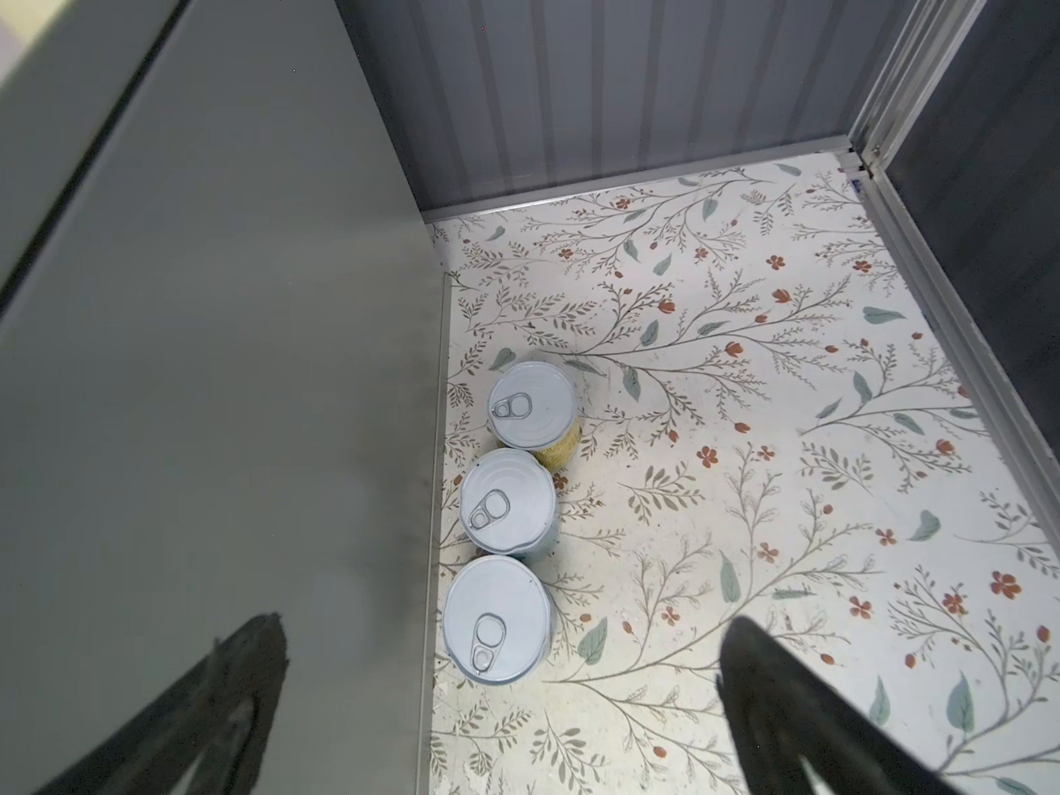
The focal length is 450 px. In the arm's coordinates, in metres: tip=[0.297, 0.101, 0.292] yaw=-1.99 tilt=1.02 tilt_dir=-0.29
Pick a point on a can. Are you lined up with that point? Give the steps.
Can: pixel (535, 423)
Spot straight below the gripper: (570, 662)
Offset right in the image ≈ -0.011 m
Offset up in the image ≈ 0.156 m
Image right, in the arm's axes = (cos(yaw), sin(yaw)) = (cos(-1.99), sin(-1.99)) = (-0.407, -0.913)
Image up, in the arm's axes = (-sin(yaw), cos(yaw)) = (0.913, -0.407)
Move = offset right * image right + offset up * image up = -0.011 * (-0.407, -0.913) + 0.156 * (0.913, -0.407) = (0.147, -0.053) m
New position = tip + move = (0.297, 0.101) + (0.147, -0.053) = (0.444, 0.048) m
Length of the move = sqrt(0.147^2 + (-0.053)^2) = 0.156 m
Lined up (within 0.02 m)? 0.156 >= 0.02, so no
